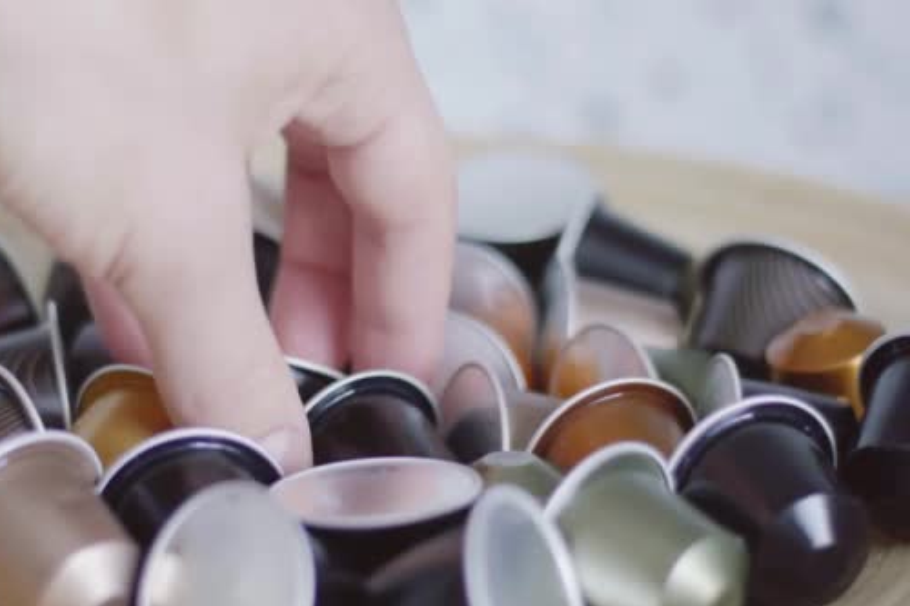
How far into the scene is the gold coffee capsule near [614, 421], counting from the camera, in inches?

Looks like 17.4 in.

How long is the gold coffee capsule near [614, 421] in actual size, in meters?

About 0.035 m, I think.

